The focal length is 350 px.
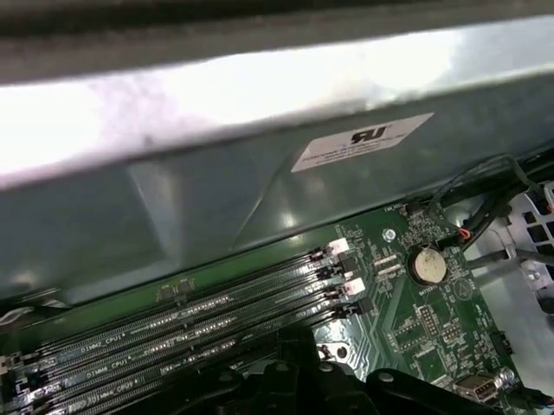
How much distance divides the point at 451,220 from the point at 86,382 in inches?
8.83

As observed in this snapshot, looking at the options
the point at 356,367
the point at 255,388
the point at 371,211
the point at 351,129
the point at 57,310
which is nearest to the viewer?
the point at 351,129

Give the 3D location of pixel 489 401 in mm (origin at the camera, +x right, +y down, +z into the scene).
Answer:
(111, 99, 176)

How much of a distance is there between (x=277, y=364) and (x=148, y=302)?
0.249 ft

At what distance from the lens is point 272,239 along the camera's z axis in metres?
0.165

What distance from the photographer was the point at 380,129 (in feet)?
0.237

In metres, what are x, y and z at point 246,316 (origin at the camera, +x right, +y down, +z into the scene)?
(-0.014, 0.050, 0.164)

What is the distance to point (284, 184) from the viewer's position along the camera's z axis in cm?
8.7

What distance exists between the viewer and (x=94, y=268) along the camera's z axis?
11.2cm

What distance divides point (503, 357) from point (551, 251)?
0.080m

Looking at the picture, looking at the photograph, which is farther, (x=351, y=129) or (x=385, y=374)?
(x=385, y=374)

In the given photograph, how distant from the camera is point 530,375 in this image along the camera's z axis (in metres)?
0.210

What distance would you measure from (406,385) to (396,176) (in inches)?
2.72

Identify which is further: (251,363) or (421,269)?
(421,269)

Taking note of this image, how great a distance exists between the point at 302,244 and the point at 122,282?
88mm

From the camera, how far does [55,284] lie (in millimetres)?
116

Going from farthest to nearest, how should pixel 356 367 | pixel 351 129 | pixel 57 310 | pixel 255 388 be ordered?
1. pixel 356 367
2. pixel 57 310
3. pixel 255 388
4. pixel 351 129

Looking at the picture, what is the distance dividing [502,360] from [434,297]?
52 millimetres

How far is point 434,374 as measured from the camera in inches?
7.09

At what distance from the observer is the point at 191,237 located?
108mm

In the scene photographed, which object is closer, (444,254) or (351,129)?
(351,129)

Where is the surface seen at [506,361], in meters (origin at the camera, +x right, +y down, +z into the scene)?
(0.131, 0.085, 0.191)

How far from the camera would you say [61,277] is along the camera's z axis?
0.110 meters
